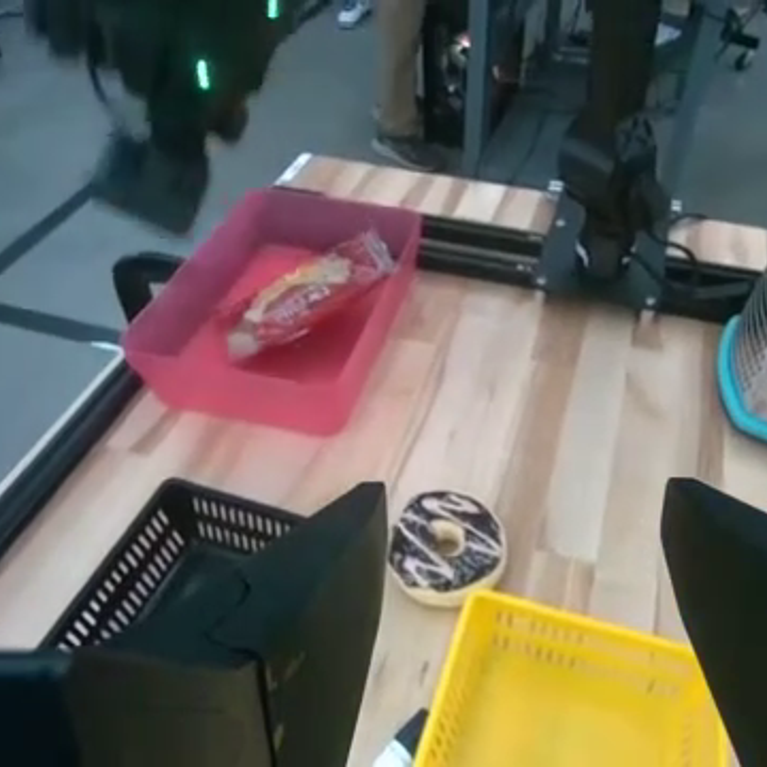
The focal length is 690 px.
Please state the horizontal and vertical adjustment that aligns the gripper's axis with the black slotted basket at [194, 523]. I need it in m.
Move the gripper 0.205m to the left and 0.196m down.
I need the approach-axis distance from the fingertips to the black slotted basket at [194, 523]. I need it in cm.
32.3cm forward.
